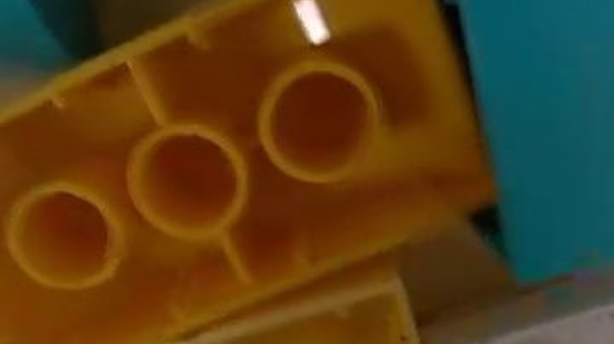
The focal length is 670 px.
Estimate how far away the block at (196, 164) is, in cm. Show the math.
Actual size ≈ 3.4 cm
Opposite edges: (137, 39), (259, 298)
Size in the image = √((259 − 137)² + (298 − 39)²) = 286 px
Distance = focal length × actual size ÷ size in the image = 670 × 3.4 ÷ 286 = 8.0 cm
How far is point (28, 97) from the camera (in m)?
0.077
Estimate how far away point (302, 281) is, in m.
0.084
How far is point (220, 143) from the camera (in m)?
0.080
